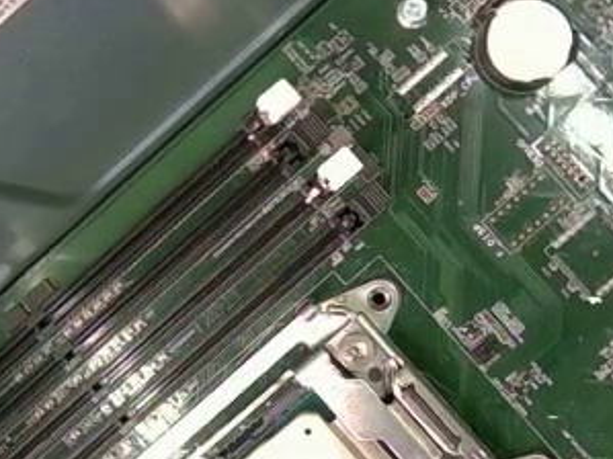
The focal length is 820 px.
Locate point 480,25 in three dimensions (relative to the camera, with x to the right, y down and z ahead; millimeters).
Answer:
(41, -49, 198)

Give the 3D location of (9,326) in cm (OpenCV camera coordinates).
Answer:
(-7.4, 2.4, 19.8)

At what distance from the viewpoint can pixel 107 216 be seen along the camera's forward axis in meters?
0.197

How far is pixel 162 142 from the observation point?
0.197m

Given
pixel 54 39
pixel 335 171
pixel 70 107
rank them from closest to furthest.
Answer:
pixel 54 39 → pixel 70 107 → pixel 335 171

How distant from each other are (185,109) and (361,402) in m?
0.081

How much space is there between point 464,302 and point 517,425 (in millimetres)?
32

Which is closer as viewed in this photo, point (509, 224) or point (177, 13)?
point (177, 13)

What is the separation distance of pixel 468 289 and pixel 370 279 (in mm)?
24

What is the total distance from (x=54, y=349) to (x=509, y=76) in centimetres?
12.8

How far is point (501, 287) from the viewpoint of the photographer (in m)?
0.197

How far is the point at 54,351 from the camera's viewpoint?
7.78 inches

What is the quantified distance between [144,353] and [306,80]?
77mm

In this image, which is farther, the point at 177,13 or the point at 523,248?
the point at 523,248

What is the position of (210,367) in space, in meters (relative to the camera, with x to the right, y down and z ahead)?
(-0.024, 0.034, 0.196)

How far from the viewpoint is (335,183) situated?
0.596 ft

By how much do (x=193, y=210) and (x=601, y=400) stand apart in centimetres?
10.8

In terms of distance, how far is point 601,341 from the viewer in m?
0.197

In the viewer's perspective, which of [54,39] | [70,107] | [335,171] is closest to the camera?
[54,39]

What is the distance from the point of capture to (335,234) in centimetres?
19.6

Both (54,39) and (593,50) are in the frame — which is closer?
(54,39)

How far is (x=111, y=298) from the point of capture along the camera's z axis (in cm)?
19.7

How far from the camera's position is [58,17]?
108 mm
